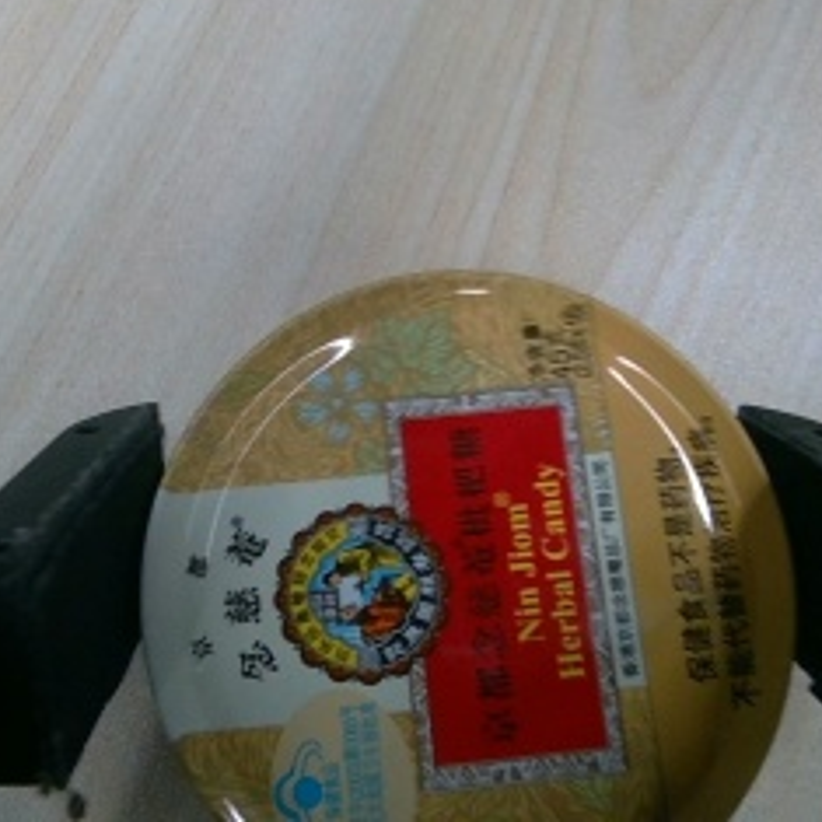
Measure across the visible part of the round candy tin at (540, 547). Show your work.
Actual size ≈ 6.0 cm
Opposite edges: (152, 547), (785, 547)
Size in pixels = 785 - 152 = 633 px
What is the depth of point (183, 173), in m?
0.115
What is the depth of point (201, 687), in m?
0.078
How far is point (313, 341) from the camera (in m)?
0.086
